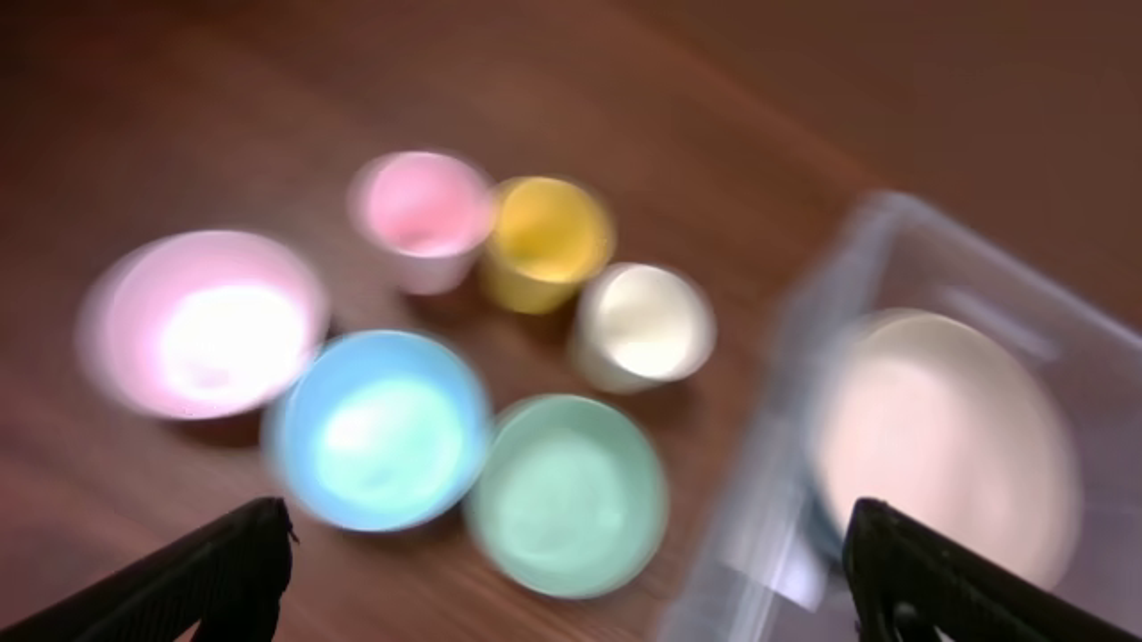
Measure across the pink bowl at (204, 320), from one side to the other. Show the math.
Real span ≈ 12.2 cm
Edge pixels: (203, 232), (203, 418)
Apparent span = 418 − 232 = 186 px
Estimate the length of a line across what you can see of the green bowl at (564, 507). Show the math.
Real span ≈ 12.0 cm
Edge pixels: (535, 591), (610, 407)
Apparent span = √((610 − 535)² + (591 − 407)²) = 199 px
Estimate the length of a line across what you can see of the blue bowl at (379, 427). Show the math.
Real span ≈ 12.3 cm
Edge pixels: (307, 509), (459, 357)
Apparent span = √((459 − 307)² + (509 − 357)²) = 215 px
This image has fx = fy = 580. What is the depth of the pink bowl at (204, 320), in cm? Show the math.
Distance from the camera = focal length × real span / apparent span = 580 × 12.2 / 186 = 38.0 cm
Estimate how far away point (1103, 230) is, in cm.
63.8
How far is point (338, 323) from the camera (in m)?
0.40
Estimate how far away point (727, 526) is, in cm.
41.5
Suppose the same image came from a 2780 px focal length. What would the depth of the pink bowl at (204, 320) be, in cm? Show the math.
Distance from the camera = focal length × real span / apparent span = 2780 × 12.2 / 186 = 182.3 cm
